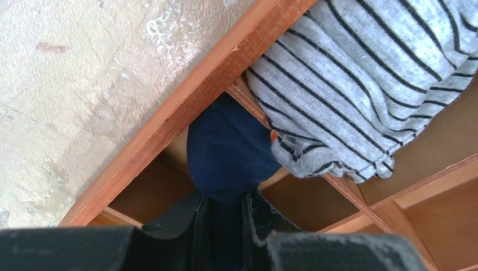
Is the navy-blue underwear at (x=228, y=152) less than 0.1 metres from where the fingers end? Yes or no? yes
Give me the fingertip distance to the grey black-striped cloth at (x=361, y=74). 9.8 centimetres
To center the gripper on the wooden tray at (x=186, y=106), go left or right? left
